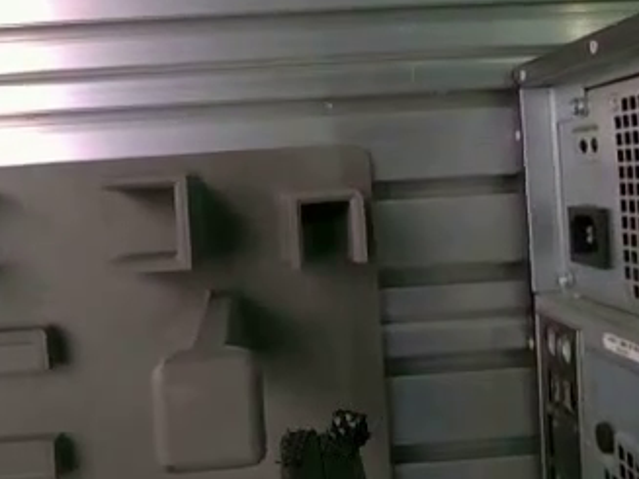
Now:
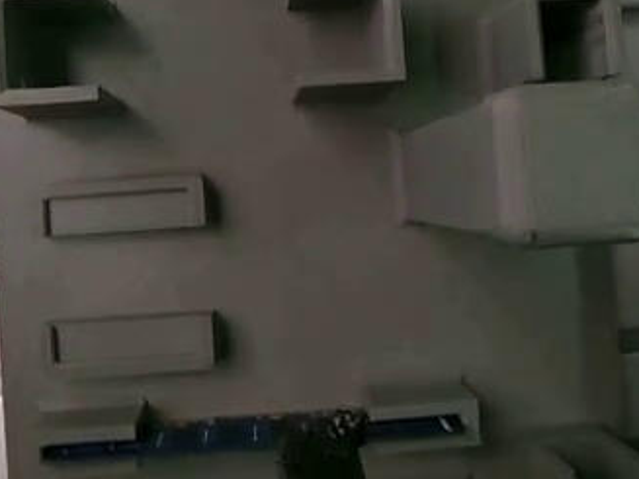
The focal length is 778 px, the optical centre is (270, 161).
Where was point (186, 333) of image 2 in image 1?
[34, 455]
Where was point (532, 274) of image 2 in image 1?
[320, 404]
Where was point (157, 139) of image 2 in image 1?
[16, 296]
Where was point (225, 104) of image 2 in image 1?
[71, 268]
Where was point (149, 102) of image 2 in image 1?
[10, 266]
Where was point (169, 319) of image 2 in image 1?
[22, 444]
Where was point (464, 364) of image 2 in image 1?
[263, 477]
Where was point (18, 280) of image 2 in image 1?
out of view
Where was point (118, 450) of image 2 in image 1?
out of view
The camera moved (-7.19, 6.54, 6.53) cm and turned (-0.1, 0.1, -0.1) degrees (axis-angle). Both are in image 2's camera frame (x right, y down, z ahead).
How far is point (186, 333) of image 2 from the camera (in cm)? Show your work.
Match in image 1: (34, 455)
Lens distortion: small
With the camera's turn undone = (34, 455) rotated by (0.1, -0.1, 0.1) degrees = (32, 453)
Shift in x = 32 − 186 = -154 px
Pixels from centre = 32 − 270 = -238 px
Depth = (focal length × move right − pixels from centre × move ahead) ÷ shift = (778 × (-7.19) − (-238) × 6.53) ÷ (-154) = (-5593.82 − (-1554.14)) ÷ (-154) = -4039.68 ÷ (-154) = 26.2 cm
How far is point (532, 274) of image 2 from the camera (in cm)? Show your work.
Match in image 1: (320, 404)
Lens distortion: small
With the camera's turn undone = (320, 404) rotated by (0.1, -0.1, 0.1) degrees = (318, 403)
Shift in x = 318 − 532 = -214 px
Pixels from centre = 318 − 270 = 48 px
Depth = (focal length × move right − pixels from centre × move ahead) ÷ shift = (778 × (-7.19) − 48 × 6.53) ÷ (-214) = (-5593.82 − 313.44) ÷ (-214) = -5907.26 ÷ (-214) = 27.6 cm
